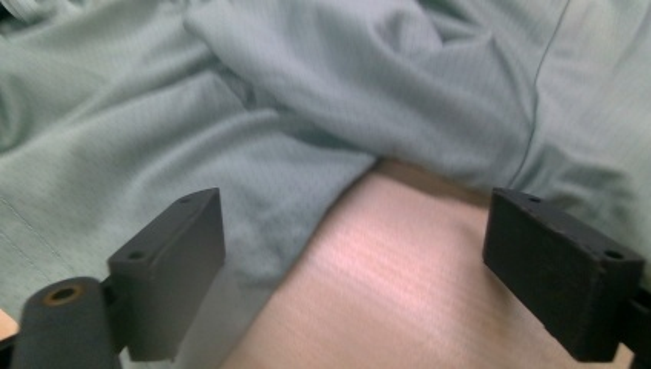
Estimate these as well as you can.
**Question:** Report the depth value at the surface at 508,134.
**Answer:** The depth is 110 mm.

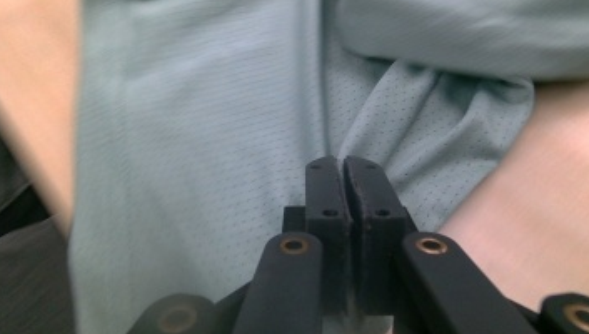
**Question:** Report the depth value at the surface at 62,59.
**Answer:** The depth is 179 mm.

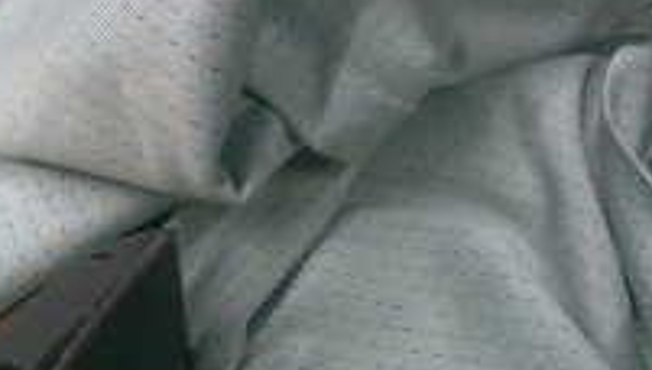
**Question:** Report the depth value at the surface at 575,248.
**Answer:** The depth is 100 mm.

